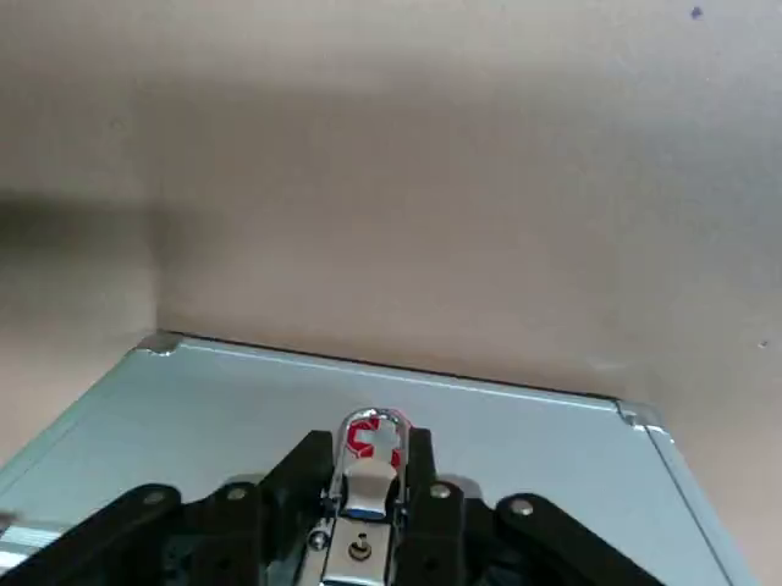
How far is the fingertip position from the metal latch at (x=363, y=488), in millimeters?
Close to 16 mm.

